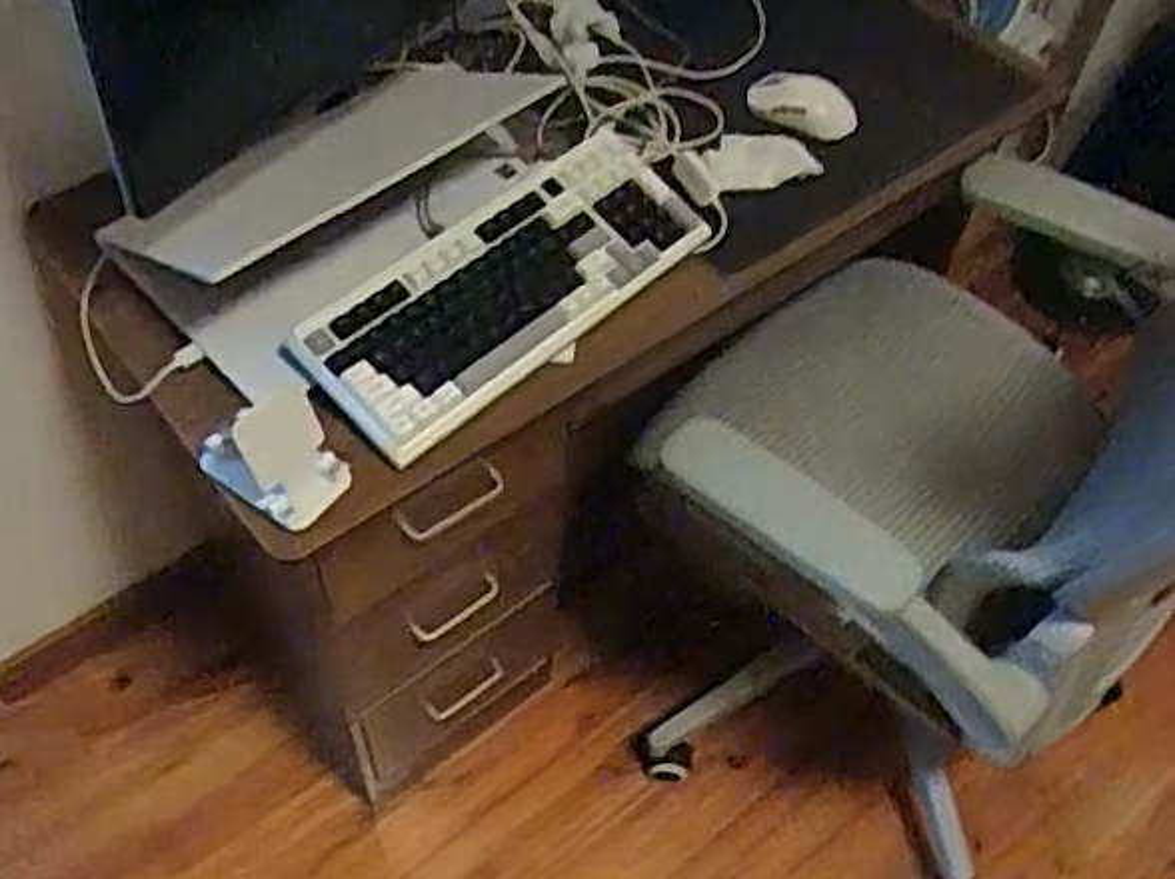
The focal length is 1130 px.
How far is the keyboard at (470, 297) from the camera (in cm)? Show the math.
Endpoints: (337, 407), (662, 178)
Physical size ≈ 34.9 cm
Size in pixels = √((662 - 337)² + (407 - 178)²) = 398 px
Distance = focal length × physical size / size in pixels = 1130 × 34.9 / 398 = 99.1 cm
